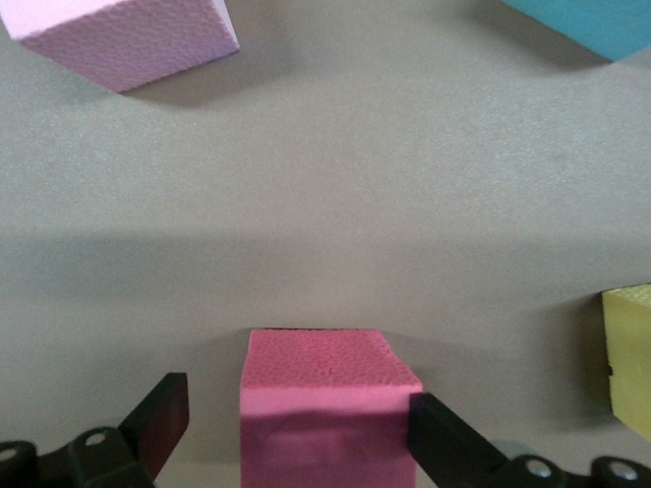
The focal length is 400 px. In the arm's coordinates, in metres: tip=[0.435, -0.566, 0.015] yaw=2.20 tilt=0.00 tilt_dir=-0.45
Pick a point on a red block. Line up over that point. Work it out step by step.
Red block: at (326, 377)
Spot straight below the gripper: (303, 397)
Offset right in the picture: about 0.010 m
Offset up in the picture: about 0.022 m
Picture right, in the arm's axes = (cos(yaw), sin(yaw)) = (cos(2.20), sin(2.20)) = (-0.589, 0.808)
Picture up, in the arm's axes = (-sin(yaw), cos(yaw)) = (-0.808, -0.589)
Move = offset right * picture right + offset up * picture up = 0.010 * (-0.589, 0.808) + 0.022 * (-0.808, -0.589) = (-0.024, -0.005) m
Goal = tip + move = (0.435, -0.566) + (-0.024, -0.005) = (0.411, -0.571) m
Distance to move = sqrt((-0.024)^2 + (-0.005)^2) = 0.025 m
Lined up before the move (within 0.02 m)? 0.025 >= 0.02, so no
